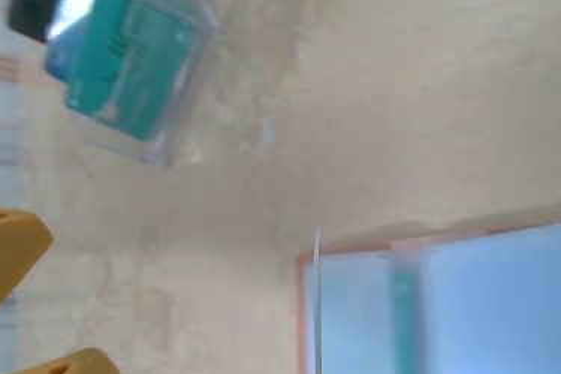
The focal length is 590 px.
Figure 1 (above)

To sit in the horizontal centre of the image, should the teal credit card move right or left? right
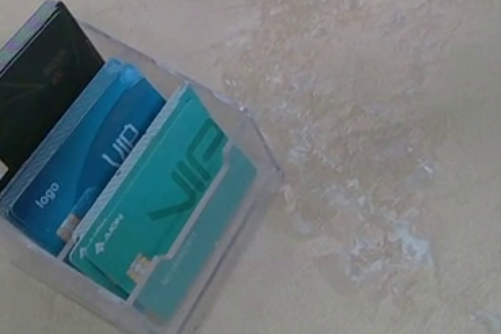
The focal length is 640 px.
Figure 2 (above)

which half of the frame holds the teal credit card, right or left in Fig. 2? left
